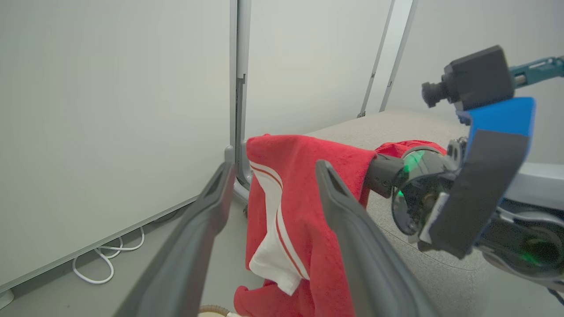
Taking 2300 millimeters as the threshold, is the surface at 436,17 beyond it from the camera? no
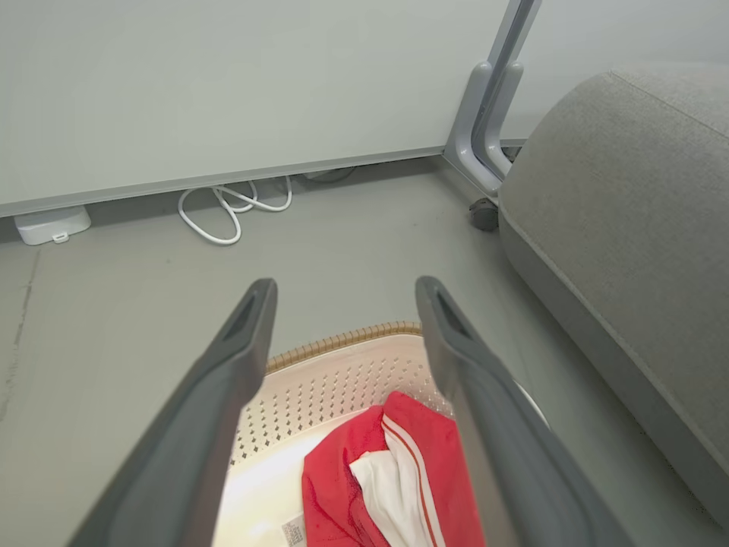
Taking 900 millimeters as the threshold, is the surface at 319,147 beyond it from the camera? no
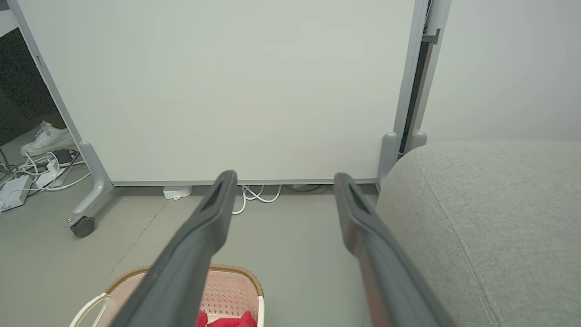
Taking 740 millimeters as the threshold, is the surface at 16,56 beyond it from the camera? yes
